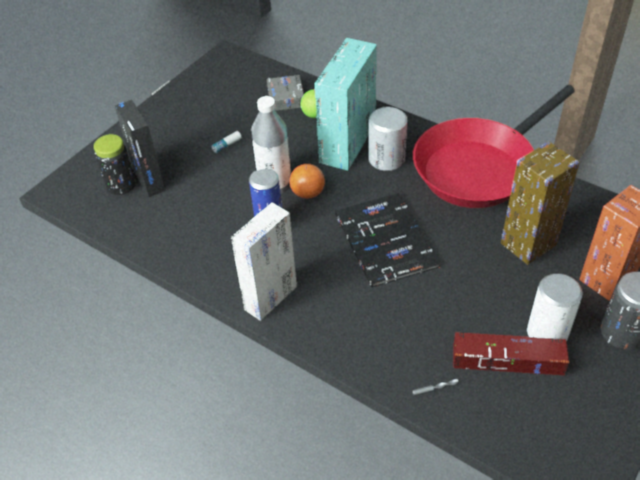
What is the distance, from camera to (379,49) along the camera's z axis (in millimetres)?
3388

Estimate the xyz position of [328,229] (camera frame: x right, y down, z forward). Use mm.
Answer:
(16, -20, 1491)

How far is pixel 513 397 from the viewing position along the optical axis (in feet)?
4.058

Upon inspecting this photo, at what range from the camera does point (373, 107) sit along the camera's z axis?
164.2 cm

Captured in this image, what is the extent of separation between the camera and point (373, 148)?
1.562 m

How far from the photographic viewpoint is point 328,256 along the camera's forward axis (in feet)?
4.746

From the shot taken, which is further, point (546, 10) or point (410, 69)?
point (546, 10)

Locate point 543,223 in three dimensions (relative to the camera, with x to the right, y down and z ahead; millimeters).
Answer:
(383, -28, 1345)

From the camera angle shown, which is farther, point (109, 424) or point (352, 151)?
point (109, 424)

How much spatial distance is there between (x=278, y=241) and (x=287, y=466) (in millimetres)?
1047

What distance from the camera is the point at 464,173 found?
5.159 ft

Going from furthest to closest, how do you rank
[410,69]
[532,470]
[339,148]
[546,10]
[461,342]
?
[546,10]
[410,69]
[339,148]
[461,342]
[532,470]

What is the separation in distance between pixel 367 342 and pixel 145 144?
56.2 cm

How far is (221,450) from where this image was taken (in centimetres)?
216.5

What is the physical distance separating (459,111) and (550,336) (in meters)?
1.950

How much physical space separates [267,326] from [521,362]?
1.393 ft

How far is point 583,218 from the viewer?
1484mm
